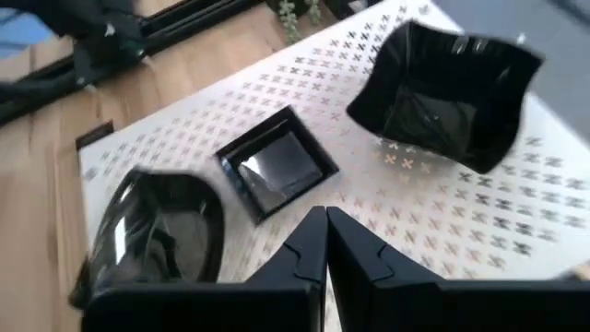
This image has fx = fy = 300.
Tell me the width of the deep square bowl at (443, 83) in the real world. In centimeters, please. 8.5 centimeters
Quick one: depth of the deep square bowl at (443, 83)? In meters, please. 0.197 meters
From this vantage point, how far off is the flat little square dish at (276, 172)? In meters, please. 0.196 meters
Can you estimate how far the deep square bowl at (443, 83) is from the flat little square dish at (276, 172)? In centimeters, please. 12.6 centimeters
